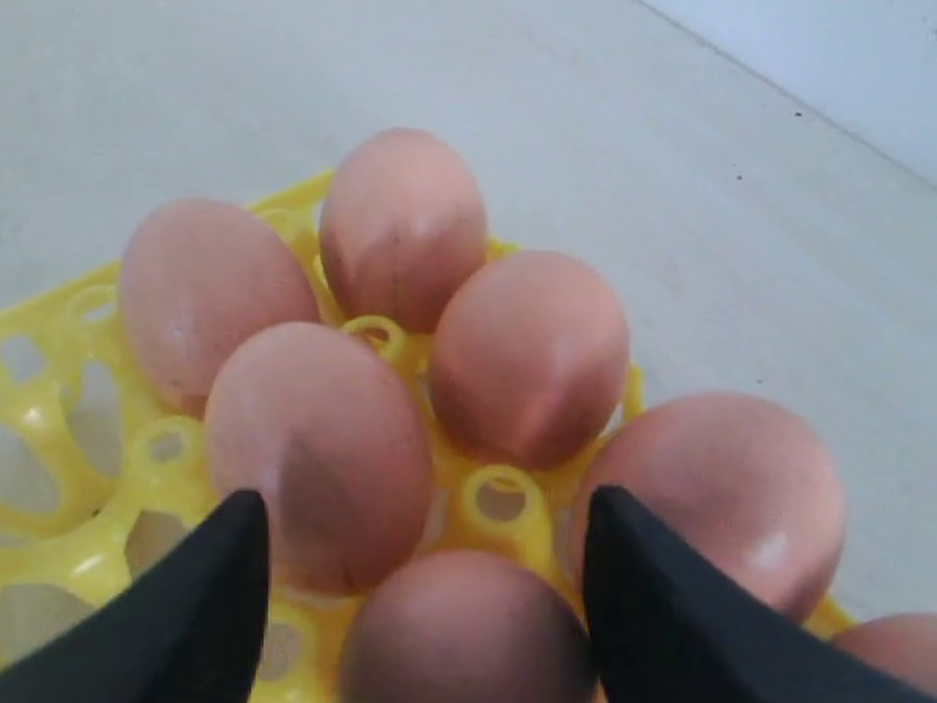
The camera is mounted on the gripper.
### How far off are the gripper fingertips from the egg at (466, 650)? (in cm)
1.9

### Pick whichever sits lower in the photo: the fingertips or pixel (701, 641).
pixel (701, 641)

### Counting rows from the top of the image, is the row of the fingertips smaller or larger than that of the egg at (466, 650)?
smaller

